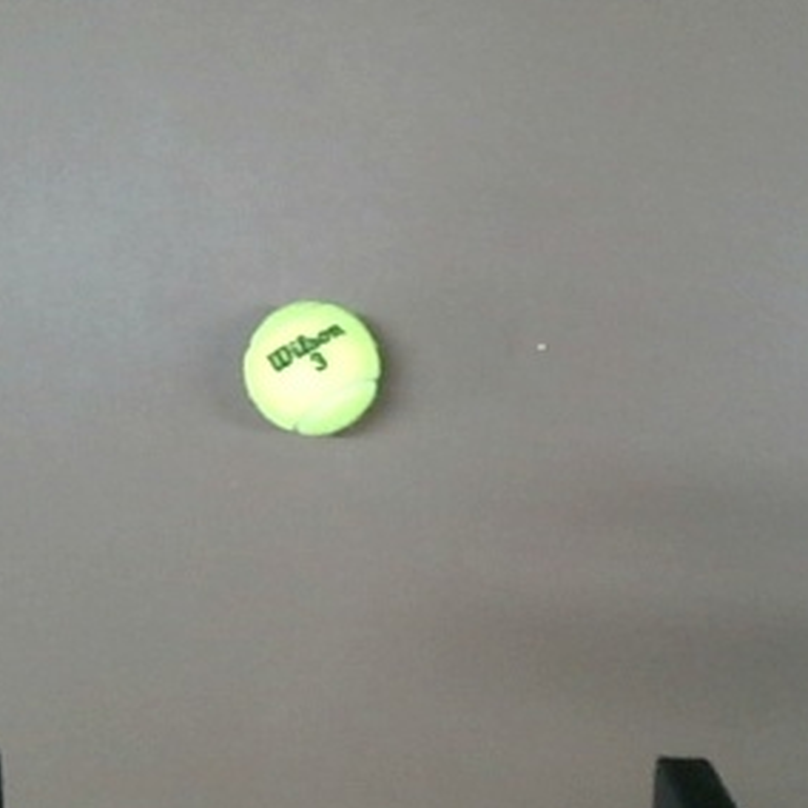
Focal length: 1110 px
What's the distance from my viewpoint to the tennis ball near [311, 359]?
541 mm
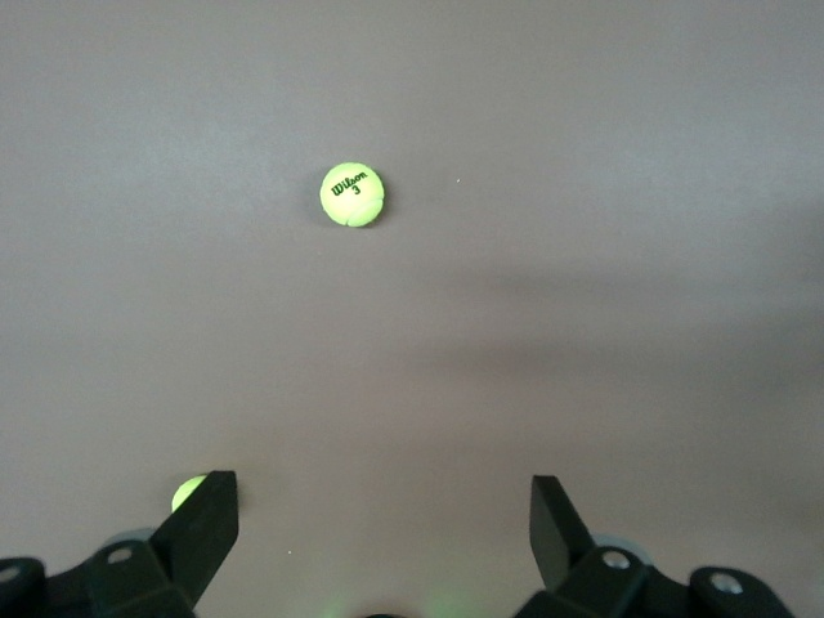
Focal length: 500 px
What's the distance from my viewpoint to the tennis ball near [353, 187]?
518 mm
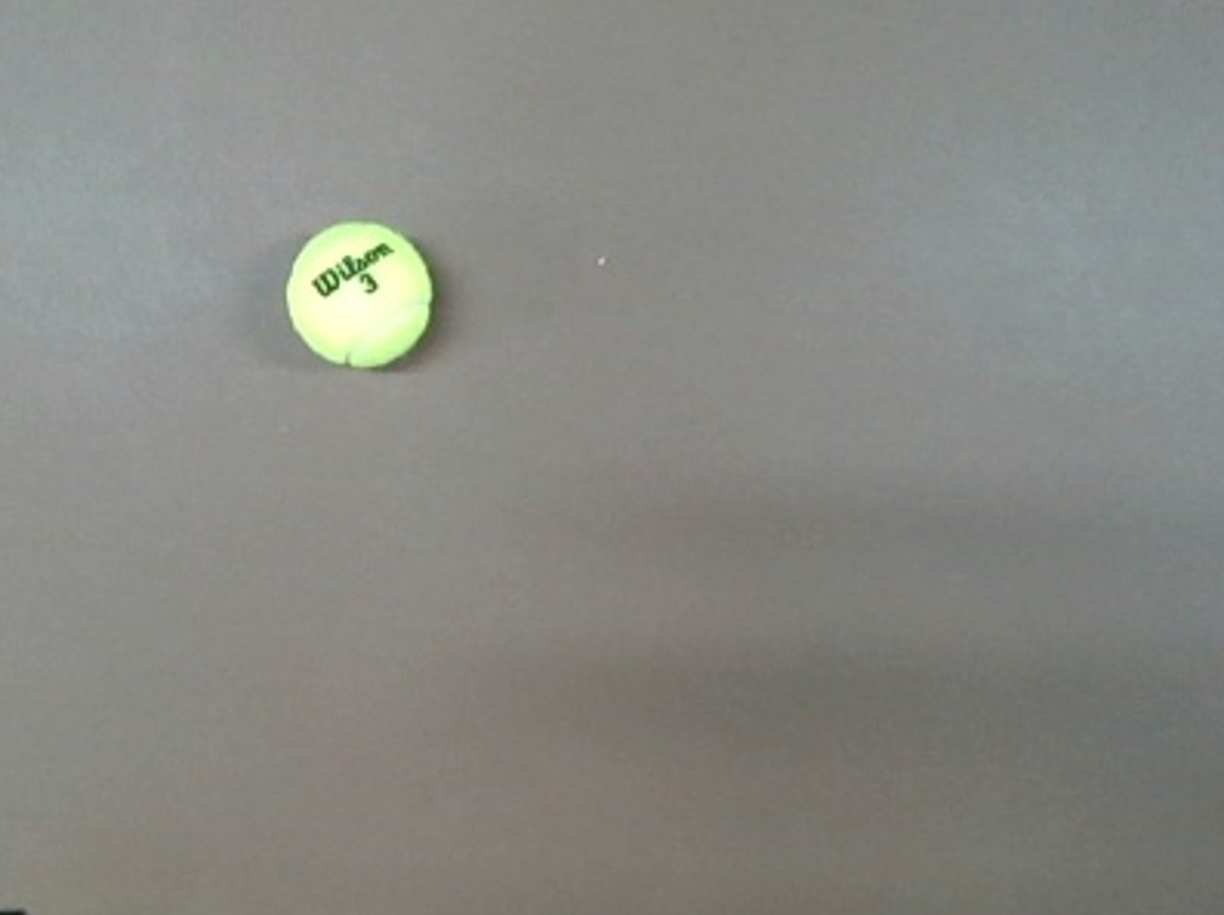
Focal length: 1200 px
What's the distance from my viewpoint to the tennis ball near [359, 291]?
547 mm
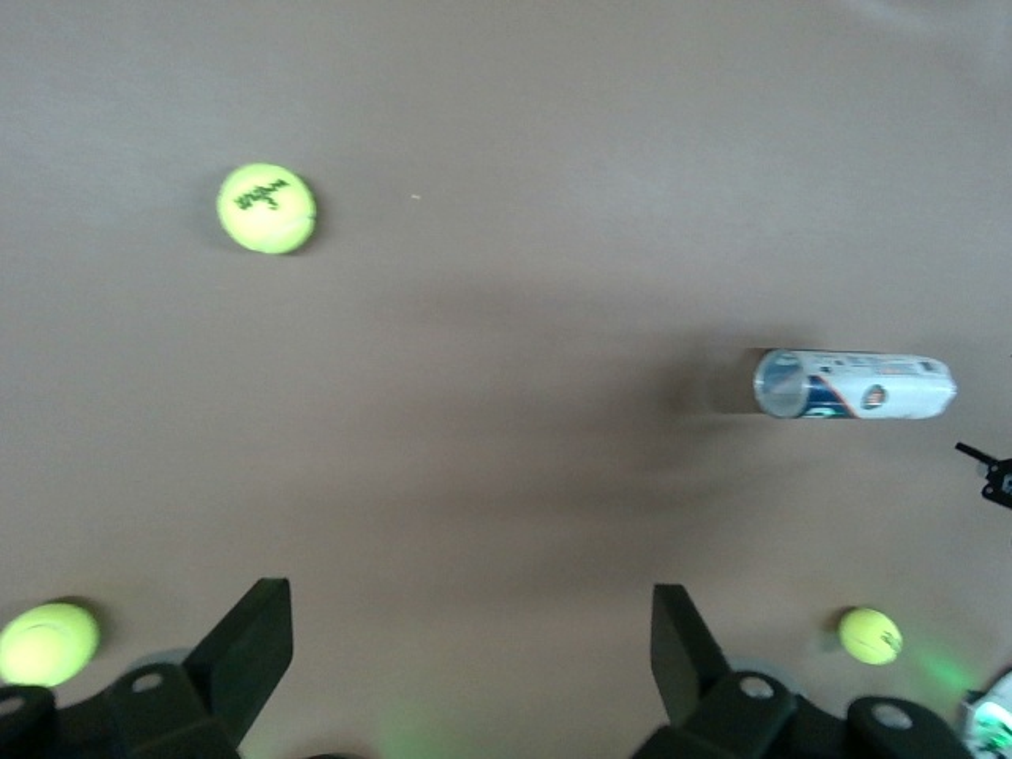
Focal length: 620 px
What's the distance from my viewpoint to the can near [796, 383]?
549 mm
